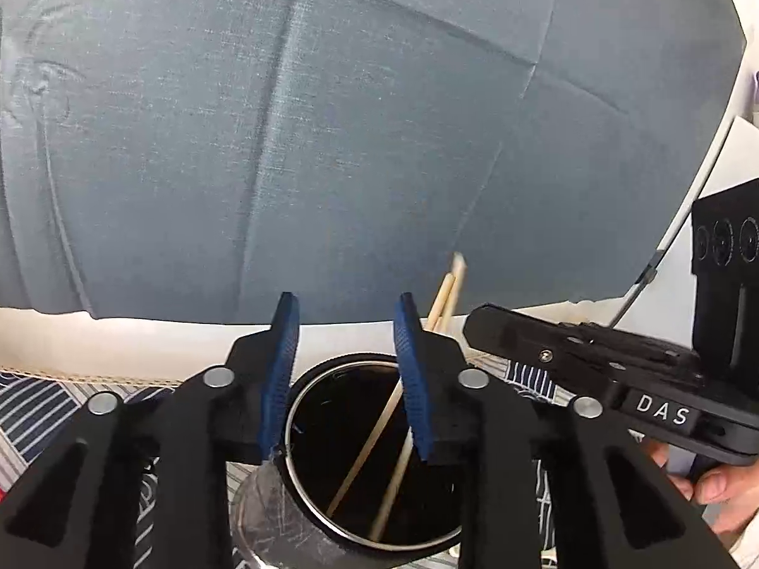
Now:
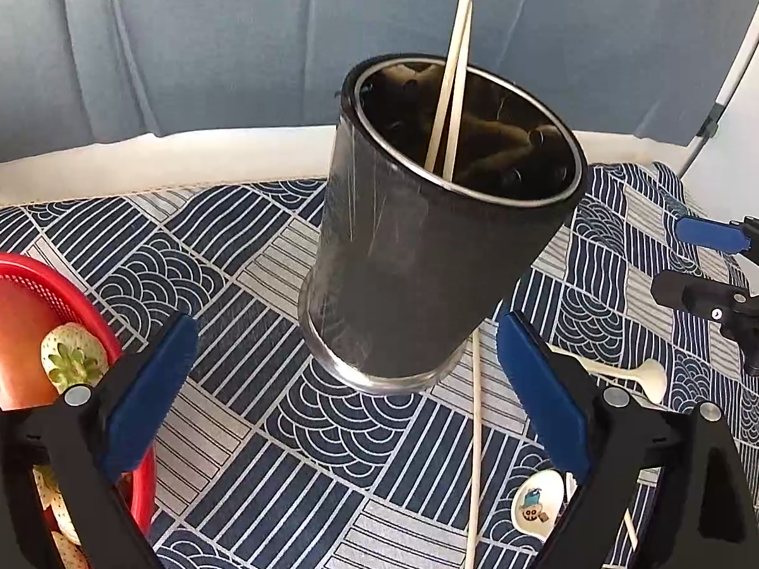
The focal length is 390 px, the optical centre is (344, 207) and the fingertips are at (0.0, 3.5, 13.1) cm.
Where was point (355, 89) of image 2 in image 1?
[288, 427]
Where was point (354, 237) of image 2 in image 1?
[282, 533]
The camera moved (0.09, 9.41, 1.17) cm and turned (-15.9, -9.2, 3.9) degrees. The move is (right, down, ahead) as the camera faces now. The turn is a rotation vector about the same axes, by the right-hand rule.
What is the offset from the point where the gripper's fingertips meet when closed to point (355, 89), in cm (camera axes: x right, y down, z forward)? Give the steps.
Match in image 1: (288, 427)
Lens distortion: too large to triangulate
Depth ≈ 14.5 cm
Right of the camera = (x − centre x) × depth / focal length = (355 − 344) × 14.5 / 390 = 0.4 cm
Down from the camera = (y − centre y) × depth / focal length = (89 − 207) × 14.5 / 390 = -4.4 cm
Offset = (right, down, depth) − fingertips = (0.4, -4.4, 14.5) − (0.0, 3.5, 13.1) = (0.4, -7.9, 1.4) cm
Is that point where the fingertips would close? no
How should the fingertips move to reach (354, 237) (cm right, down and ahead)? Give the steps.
Match in image 1: (282, 533)
Lens distortion: too large to triangulate
Depth ≈ 15.3 cm
Right of the camera = (x − centre x) × depth / focal length = (354 − 344) × 15.3 / 390 = 0.4 cm
Down from the camera = (y − centre y) × depth / focal length = (237 − 207) × 15.3 / 390 = 1.2 cm
Offset = (right, down, depth) − fingertips = (0.4, 1.2, 15.3) − (0.0, 3.5, 13.1) = (0.4, -2.3, 2.2) cm
Is that point where the fingertips would close? no
